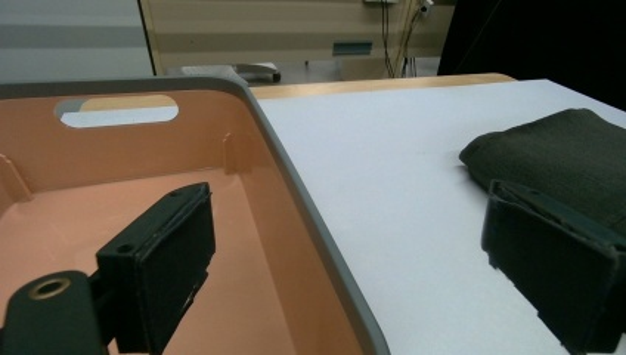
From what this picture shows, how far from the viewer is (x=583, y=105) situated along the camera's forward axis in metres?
0.526

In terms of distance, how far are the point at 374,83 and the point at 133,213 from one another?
46.5cm

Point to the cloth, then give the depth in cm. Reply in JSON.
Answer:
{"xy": [567, 156], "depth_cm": 26.6}

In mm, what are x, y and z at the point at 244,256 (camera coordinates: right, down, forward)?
(-48, 56, 226)

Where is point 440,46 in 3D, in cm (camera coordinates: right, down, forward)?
(69.6, -70.3, 171.8)

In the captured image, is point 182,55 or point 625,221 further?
point 182,55

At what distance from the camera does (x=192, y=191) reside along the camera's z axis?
0.290ft

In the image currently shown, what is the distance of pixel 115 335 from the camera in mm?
64

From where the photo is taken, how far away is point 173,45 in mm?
1291

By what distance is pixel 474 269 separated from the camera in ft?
0.765

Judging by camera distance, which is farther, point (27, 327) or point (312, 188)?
point (312, 188)

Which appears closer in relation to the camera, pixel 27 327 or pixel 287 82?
pixel 27 327

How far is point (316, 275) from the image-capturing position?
13.1 centimetres

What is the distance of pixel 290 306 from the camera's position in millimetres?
180

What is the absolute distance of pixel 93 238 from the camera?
0.227m

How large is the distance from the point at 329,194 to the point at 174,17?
1.268 m
